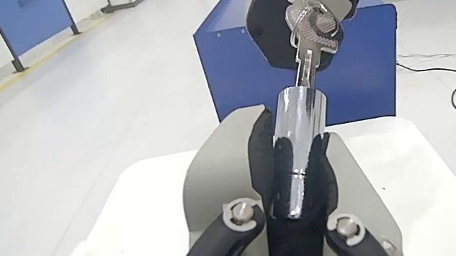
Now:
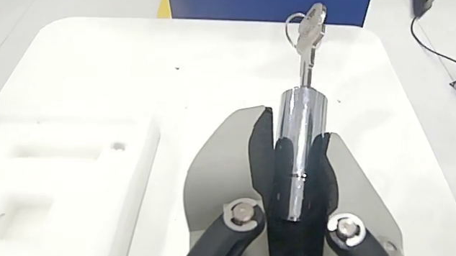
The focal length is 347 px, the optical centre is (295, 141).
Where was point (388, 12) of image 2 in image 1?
[424, 92]
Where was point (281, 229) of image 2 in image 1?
moved
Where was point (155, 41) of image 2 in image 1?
hidden
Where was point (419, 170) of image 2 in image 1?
out of view
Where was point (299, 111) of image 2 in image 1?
moved
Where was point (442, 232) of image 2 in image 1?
out of view
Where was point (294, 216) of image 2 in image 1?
moved
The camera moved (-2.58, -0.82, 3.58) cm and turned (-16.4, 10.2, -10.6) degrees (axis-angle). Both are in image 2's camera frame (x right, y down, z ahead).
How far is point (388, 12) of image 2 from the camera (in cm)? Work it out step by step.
Same point in image 1: (424, 92)
Lens distortion: small
Without the rotation = (424, 92) rotated by (16.4, -10.2, 10.6) degrees = (380, 10)
Shift in x = 380 - 388 = -8 px, too small to triangulate
Depth ≈ 196.6 cm
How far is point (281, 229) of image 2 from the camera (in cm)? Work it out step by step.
Same point in image 1: it moved, so can't triangulate
Depth ≈ 10.9 cm
